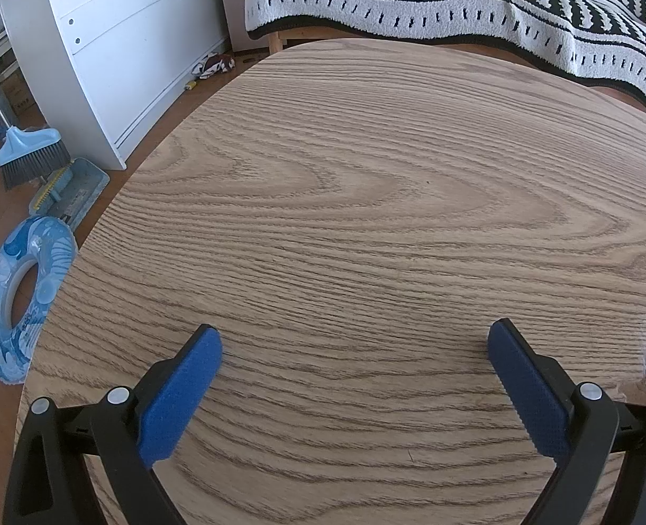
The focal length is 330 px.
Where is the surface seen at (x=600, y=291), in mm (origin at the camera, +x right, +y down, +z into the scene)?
(132, 18, 114)

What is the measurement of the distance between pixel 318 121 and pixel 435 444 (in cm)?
18.4

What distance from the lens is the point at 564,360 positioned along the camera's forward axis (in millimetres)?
102

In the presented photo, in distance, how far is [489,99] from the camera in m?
0.196

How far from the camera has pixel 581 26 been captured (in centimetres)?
41.0

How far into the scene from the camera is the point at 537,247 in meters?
0.131

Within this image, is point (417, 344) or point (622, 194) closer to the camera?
point (417, 344)

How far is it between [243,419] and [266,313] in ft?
0.142

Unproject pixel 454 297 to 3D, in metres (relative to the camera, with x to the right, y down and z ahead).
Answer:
(0.053, 0.015, 0.124)

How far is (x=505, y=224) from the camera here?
0.139 metres

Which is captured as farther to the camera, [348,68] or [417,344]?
[348,68]

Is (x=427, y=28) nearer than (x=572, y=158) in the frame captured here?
No

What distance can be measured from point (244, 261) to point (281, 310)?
0.030 meters

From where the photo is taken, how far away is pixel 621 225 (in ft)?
0.427

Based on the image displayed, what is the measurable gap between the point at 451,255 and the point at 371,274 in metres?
0.036

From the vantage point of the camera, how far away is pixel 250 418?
10.7 centimetres

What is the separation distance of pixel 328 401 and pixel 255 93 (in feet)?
0.704

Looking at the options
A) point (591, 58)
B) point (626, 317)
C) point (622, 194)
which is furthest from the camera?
point (591, 58)

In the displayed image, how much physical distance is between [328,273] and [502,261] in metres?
0.078

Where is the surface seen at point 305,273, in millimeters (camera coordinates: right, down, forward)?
(-7, 5, 136)

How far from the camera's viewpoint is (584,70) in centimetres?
47.6

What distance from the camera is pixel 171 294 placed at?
13.6cm

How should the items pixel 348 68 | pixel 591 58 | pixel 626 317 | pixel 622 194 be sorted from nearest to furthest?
1. pixel 626 317
2. pixel 622 194
3. pixel 348 68
4. pixel 591 58
